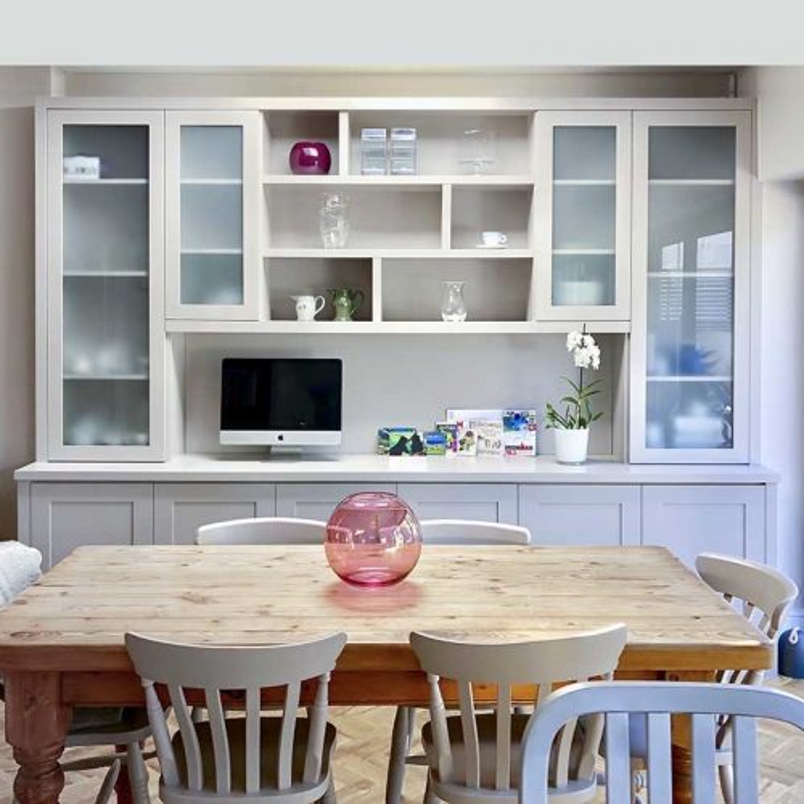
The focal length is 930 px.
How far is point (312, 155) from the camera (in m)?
3.887
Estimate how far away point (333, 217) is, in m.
3.898
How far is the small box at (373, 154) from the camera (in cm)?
389.5
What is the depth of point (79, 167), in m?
3.771
